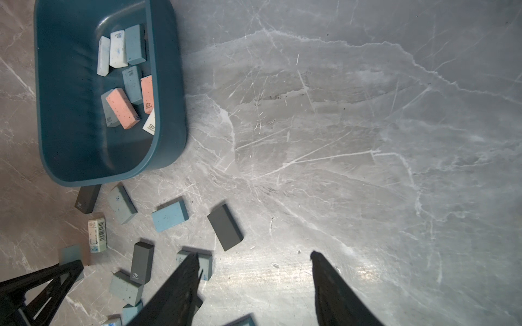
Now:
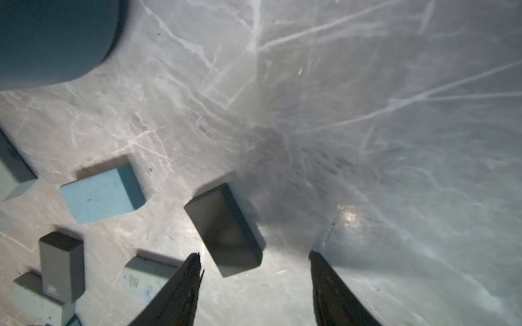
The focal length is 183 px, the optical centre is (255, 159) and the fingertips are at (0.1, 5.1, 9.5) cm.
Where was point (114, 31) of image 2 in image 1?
[183, 147]
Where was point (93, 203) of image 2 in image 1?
[166, 219]
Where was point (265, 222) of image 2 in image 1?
[243, 221]
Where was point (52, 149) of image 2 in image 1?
[147, 196]
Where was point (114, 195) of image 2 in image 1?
[176, 213]
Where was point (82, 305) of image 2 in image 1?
[146, 291]
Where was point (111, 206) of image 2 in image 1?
[174, 220]
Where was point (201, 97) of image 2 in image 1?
[214, 168]
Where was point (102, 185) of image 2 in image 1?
[171, 210]
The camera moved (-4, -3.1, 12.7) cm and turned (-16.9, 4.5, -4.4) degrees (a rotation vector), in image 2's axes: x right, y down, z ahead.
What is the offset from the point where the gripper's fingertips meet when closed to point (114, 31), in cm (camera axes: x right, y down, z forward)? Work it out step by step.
Match in image 1: (183, 147)
Lens distortion: small, but non-square pixels can throw off triangulation
Depth ≈ 8.4 cm
Right of the camera ≈ -6.5 cm
Down from the camera ≈ -5.5 cm
From the fingertips = (right, down, depth) - fingertips = (-6.5, -5.5, 8.4) - (0.1, 5.1, 9.5) = (-6.6, -10.6, -1.1) cm
Between the fingers? no
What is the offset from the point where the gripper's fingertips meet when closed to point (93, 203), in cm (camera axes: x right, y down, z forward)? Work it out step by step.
Match in image 1: (166, 219)
Lens distortion: small
Corrected for the turn = (166, 219) rotated by (16.9, -4.5, 4.4) degrees = (150, 157)
Shift in x = 150 - 93 = 57 px
Pixels from centre = 150 - 255 = -105 px
Depth = (focal length × move right - pixels from centre × move ahead) / shift = (183 × (-4) - (-105) × 12.7) / 57 = (-732 - (-1333.5)) / 57 = 601.5 / 57 = 10.6 cm
Right of the camera = (x - centre x) × depth / focal length = (93 - 255) × 10.6 / 183 = -9.4 cm
Down from the camera = (y - centre y) × depth / focal length = (203 - 159) × 10.6 / 183 = 2.5 cm
From the fingertips = (right, down, depth) - fingertips = (-9.4, 2.5, 10.6) - (0.1, 5.1, 9.5) = (-9.5, -2.6, 1.1) cm
Between the fingers? no
